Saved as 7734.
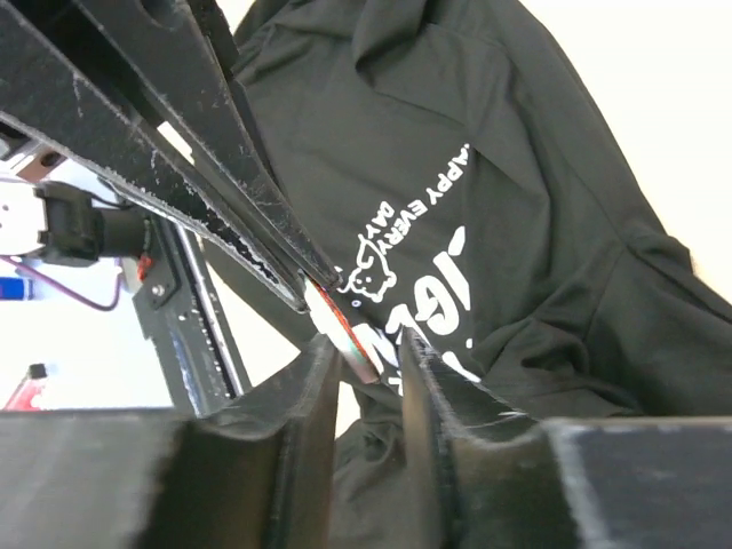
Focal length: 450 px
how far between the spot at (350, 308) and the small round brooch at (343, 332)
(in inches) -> 9.7 inches.
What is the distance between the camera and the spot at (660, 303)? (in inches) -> 9.3 inches.
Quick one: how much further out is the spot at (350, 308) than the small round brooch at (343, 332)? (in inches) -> 9.7 inches.
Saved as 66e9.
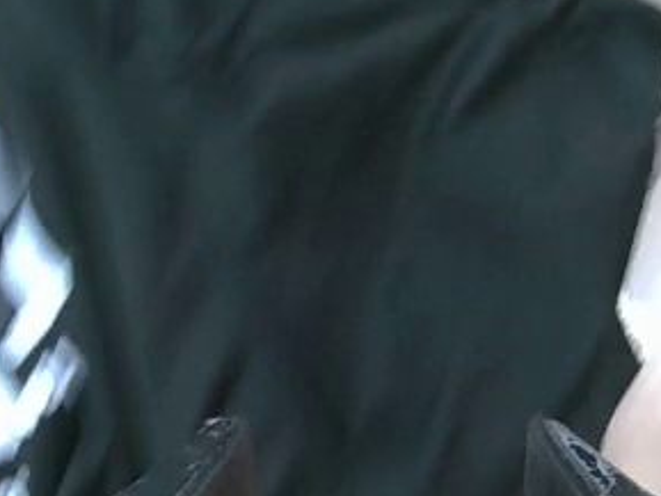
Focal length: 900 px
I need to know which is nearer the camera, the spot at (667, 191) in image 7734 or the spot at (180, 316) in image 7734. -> The spot at (667, 191) in image 7734.
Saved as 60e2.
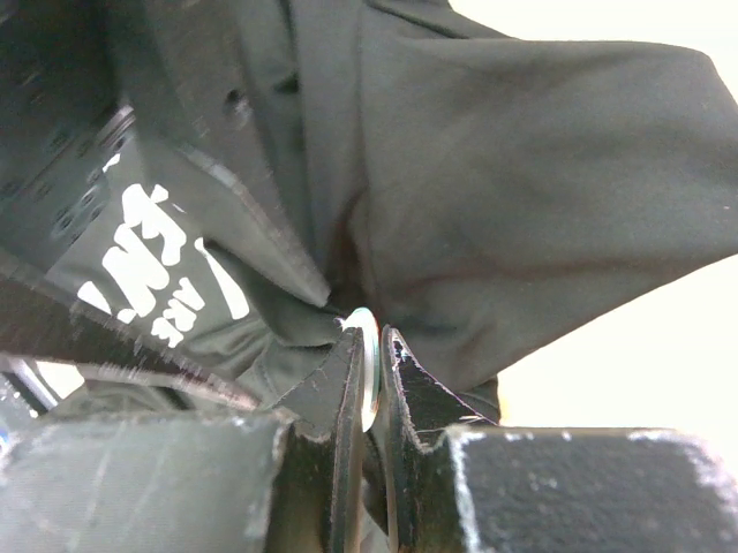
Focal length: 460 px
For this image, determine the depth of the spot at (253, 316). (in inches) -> 10.4 inches.
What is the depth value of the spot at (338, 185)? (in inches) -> 8.1 inches.
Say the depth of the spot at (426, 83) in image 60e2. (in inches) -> 6.8 inches.
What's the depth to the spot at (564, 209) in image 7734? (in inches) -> 10.9 inches.
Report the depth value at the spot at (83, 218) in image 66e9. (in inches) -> 11.3 inches.
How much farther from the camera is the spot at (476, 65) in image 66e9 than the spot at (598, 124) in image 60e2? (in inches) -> 4.2 inches.
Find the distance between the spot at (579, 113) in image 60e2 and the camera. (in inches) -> 6.3 inches.
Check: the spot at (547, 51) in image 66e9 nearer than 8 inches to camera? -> No.
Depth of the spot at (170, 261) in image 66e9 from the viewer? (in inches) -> 10.9 inches.
